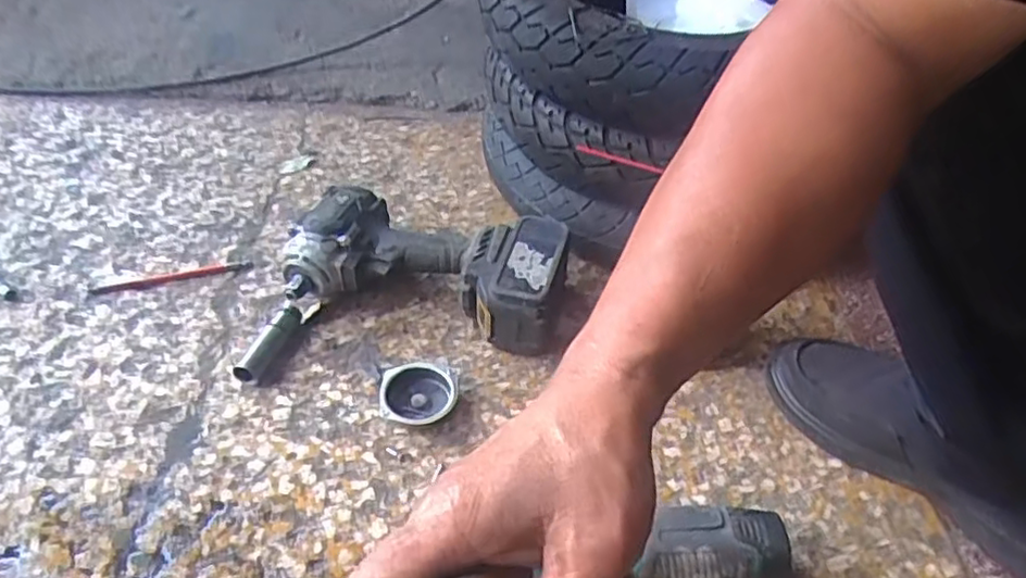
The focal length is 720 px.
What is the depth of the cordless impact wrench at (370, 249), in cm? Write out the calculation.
Edge pixels: (232, 367), (553, 335)
Real span across the line of sight ≈ 29.1 cm
Span in the image = √((553 − 232)² + (367 − 335)²) = 323 px
Distance from the camera = focal length × real span ÷ span in the image = 720 × 29.1 ÷ 323 = 64.9 cm
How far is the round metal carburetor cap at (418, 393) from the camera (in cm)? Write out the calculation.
Edge pixels: (378, 393), (459, 393)
Real span across the line of sight ≈ 6.6 cm
Span in the image = 459 − 378 = 81 px
Distance from the camera = focal length × real span ÷ span in the image = 720 × 6.6 ÷ 81 = 58.7 cm
